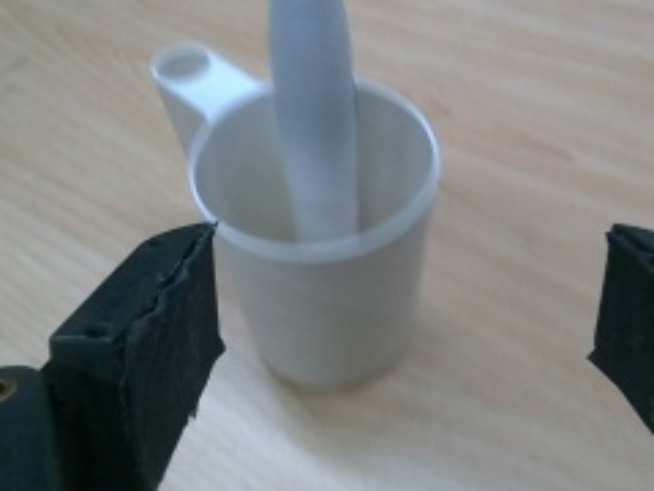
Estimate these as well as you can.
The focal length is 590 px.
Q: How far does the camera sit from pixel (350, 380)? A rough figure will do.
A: roughly 0.23 m
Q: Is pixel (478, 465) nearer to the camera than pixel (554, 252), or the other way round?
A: pixel (478, 465)
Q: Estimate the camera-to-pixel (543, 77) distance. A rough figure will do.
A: roughly 0.35 m
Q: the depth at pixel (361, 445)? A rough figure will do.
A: roughly 0.22 m
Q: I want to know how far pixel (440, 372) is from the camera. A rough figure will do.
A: roughly 0.24 m
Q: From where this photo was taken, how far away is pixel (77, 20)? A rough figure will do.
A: roughly 0.42 m
